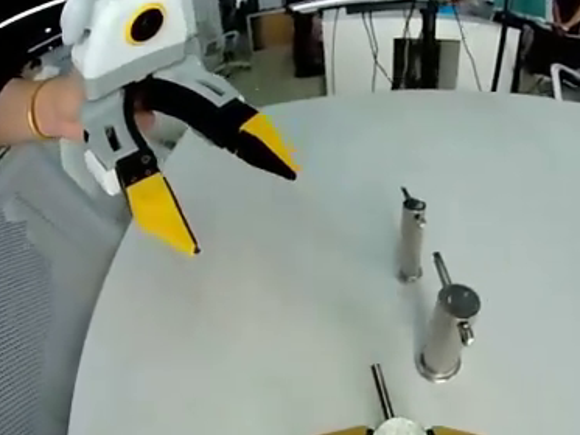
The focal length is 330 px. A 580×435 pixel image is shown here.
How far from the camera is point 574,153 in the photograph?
0.31 meters

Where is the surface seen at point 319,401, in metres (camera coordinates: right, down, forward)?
(0.012, 0.100, 0.161)

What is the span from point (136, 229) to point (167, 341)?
0.534 ft

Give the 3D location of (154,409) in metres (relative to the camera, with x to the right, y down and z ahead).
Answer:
(-0.097, 0.115, 0.177)

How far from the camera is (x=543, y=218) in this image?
0.23m

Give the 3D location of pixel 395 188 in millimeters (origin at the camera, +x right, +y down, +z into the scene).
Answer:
(96, -28, 294)

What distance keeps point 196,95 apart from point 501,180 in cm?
28.2

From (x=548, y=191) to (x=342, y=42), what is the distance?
5.826 feet

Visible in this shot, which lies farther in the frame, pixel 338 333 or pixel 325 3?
pixel 325 3

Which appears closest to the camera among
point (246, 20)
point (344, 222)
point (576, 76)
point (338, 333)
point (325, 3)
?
point (338, 333)

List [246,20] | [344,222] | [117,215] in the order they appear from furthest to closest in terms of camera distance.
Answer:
[246,20] → [117,215] → [344,222]

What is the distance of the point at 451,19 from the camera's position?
157.2 cm

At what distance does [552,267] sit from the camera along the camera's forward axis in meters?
0.19

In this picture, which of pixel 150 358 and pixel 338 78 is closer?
pixel 150 358

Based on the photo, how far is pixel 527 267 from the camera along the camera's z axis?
194 mm

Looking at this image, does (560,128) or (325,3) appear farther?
(325,3)

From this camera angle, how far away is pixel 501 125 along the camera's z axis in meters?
0.38

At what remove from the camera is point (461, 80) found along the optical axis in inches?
69.58

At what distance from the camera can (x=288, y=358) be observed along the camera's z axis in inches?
7.36

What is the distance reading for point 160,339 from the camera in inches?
8.63

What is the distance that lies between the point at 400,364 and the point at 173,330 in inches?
6.33

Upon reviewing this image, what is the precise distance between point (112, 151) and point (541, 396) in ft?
0.93

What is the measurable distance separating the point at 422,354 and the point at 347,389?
0.155ft
